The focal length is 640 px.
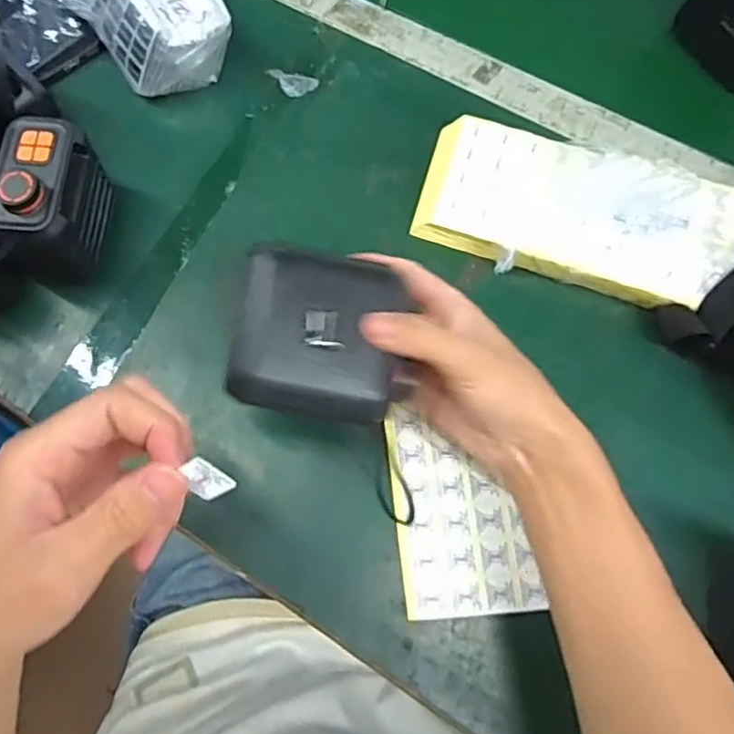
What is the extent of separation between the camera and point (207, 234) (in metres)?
0.454

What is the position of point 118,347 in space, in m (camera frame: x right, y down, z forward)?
(-0.178, -0.015, 0.432)

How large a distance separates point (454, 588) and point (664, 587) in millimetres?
122

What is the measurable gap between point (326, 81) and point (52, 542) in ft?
1.347

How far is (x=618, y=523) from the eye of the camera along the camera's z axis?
0.351 m

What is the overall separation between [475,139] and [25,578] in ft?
1.297

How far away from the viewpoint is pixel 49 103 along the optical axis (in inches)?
17.07

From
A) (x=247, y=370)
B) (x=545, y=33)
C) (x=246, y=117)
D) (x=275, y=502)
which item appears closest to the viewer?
(x=247, y=370)

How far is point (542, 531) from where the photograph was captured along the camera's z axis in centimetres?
36.4

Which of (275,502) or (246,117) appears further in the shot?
(246,117)

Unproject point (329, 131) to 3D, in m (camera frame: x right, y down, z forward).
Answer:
(-0.032, -0.191, 0.488)

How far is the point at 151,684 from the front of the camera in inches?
20.77

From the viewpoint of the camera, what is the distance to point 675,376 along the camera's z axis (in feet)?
1.543

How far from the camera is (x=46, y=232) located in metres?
0.354

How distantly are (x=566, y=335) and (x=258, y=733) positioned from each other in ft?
1.130

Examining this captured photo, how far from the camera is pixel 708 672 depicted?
33.5cm

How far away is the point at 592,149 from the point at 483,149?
7.5 cm

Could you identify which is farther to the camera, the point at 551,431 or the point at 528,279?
the point at 528,279

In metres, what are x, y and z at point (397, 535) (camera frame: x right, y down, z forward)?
(0.014, 0.101, 0.427)

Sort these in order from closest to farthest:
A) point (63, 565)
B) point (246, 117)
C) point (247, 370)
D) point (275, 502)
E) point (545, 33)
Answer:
point (63, 565) → point (247, 370) → point (275, 502) → point (246, 117) → point (545, 33)

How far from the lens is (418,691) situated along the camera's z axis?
413mm

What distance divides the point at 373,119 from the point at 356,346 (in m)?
0.242

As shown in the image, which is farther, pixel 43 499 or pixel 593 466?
pixel 593 466
